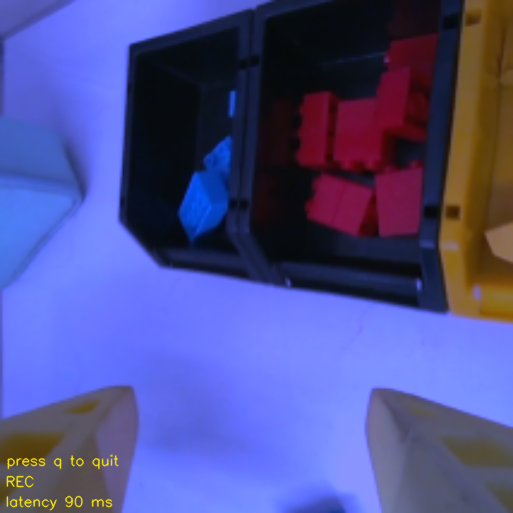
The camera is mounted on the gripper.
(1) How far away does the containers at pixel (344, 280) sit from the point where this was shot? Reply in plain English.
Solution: Maybe 267mm.
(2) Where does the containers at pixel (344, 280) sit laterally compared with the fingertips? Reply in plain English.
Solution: From here, 60mm right.
